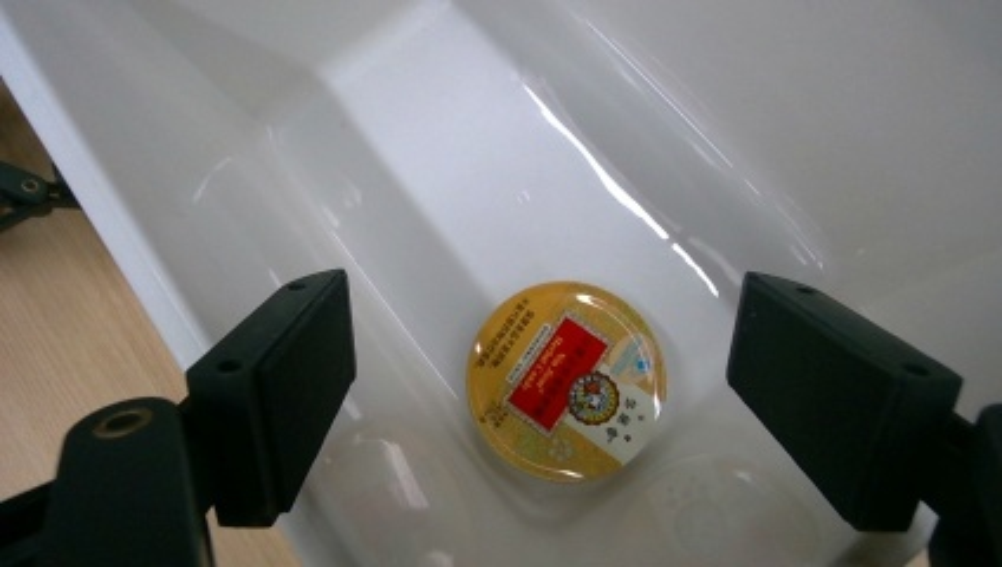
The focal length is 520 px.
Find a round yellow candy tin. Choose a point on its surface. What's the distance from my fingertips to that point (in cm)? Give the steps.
Where the fingertips would meet: at (540, 313), depth ~ 11.2 cm
Round yellow candy tin: at (565, 369), depth ~ 18.5 cm
Forward = object depth - fingertip depth = 18.5 - 11.2 = 7.3 cm
Right of the fingertips ~ 1.5 cm
Down from the fingertips ~ 2.5 cm
Total distance = sqrt(forward**2 + right**2 + down**2) = sqrt(7.3**2 + 1.5**2 + 2.5**2) = 7.9 cm
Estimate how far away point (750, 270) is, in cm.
20.7
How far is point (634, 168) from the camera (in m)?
0.221
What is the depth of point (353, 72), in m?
0.241
